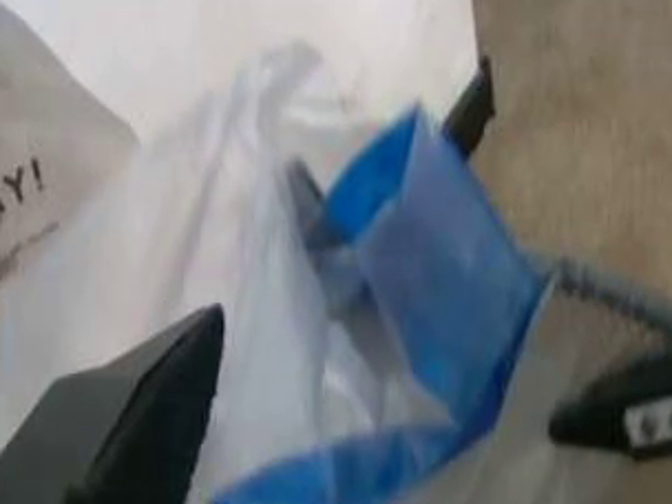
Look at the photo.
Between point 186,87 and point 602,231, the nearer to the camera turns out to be point 186,87.
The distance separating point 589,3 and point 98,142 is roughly 25 inches.
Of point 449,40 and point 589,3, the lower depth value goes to point 449,40.
